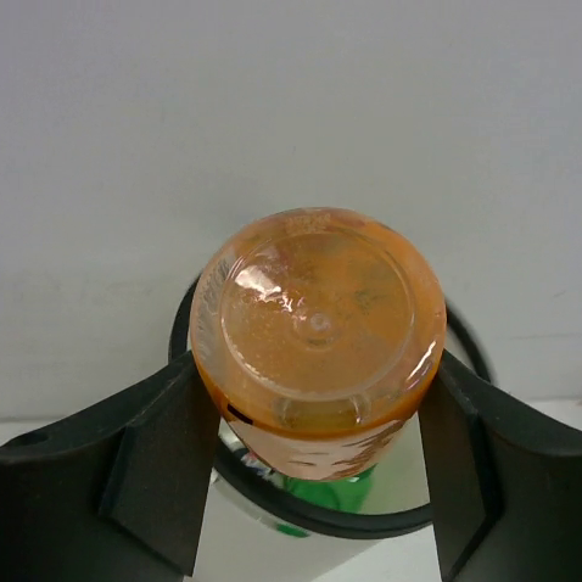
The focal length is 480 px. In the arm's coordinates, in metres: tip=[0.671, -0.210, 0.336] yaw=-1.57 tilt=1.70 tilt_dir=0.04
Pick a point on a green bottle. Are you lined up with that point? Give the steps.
Green bottle: pixel (329, 493)
Where the gripper would land if lowered vertically: (319, 351)
Error right in the picture ≈ 0.034 m
Error up in the picture ≈ -0.001 m
Picture right, in the arm's axes = (cos(yaw), sin(yaw)) = (cos(-1.57), sin(-1.57)) = (0.001, -1.000)
Picture up, in the arm's axes = (-sin(yaw), cos(yaw)) = (1.000, 0.001)
Move = error right * picture right + error up * picture up = 0.034 * (0.001, -1.000) + (-0.001) * (1.000, 0.001) = (-0.001, -0.034) m
Goal = tip + move = (0.671, -0.210) + (-0.001, -0.034) = (0.670, -0.244) m
Length of the move = sqrt((-0.001)^2 + (-0.034)^2) = 0.034 m
Lined up (within 0.02 m)? 0.034 >= 0.02, so no
